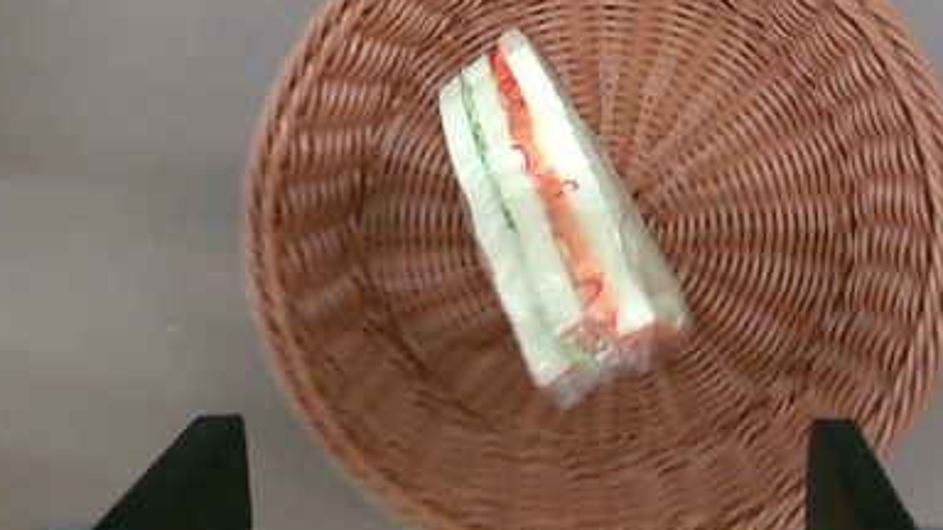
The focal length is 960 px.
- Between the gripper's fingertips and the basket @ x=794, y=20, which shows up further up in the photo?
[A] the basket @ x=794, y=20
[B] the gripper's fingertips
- [A] the basket @ x=794, y=20
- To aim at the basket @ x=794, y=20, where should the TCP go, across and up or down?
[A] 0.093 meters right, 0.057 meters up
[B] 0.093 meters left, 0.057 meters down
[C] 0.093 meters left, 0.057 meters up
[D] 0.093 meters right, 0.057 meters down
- [A] 0.093 meters right, 0.057 meters up
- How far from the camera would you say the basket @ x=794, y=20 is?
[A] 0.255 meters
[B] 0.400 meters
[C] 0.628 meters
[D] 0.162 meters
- [B] 0.400 meters
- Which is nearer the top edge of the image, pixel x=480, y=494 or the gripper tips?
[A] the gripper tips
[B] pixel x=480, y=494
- [A] the gripper tips
